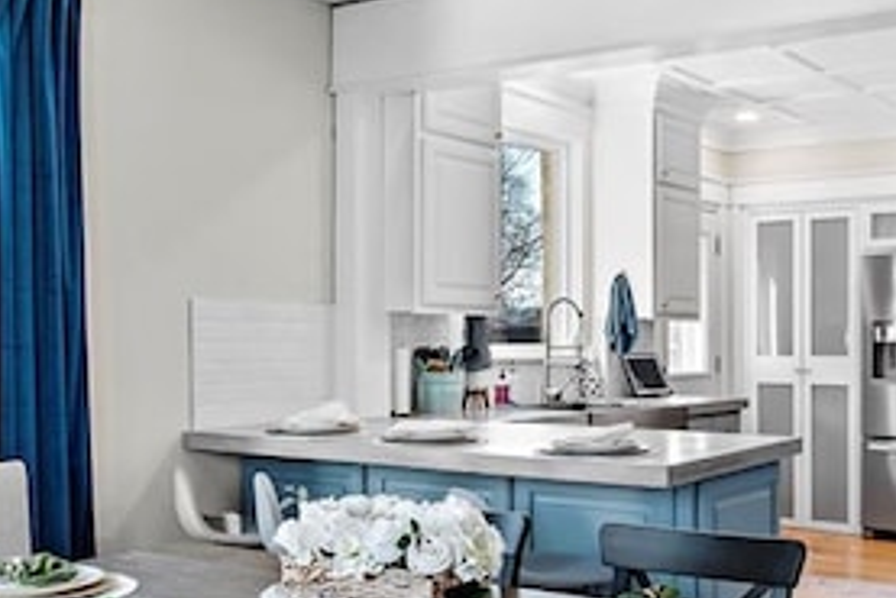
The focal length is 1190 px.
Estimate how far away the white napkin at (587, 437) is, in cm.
348.4
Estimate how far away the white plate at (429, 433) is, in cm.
390.8
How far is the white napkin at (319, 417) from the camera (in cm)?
416.8
